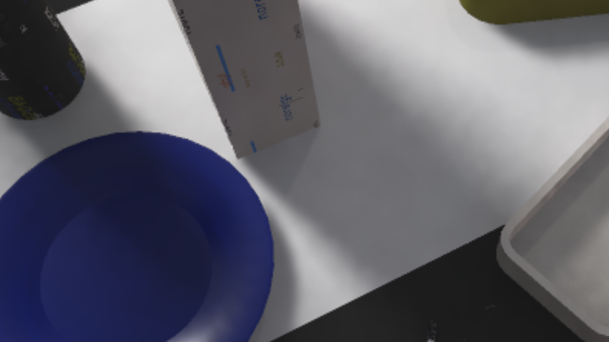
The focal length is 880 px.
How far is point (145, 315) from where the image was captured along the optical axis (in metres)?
0.556

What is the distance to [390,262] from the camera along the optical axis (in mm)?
557

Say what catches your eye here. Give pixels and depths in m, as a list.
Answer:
- plate (119,276): 0.568 m

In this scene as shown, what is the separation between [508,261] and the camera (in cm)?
52.7

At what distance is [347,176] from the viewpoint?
585mm

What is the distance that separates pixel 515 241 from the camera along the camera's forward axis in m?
0.551

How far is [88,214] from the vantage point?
1.927ft

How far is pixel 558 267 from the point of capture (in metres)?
0.541

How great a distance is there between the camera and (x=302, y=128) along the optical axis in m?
0.594
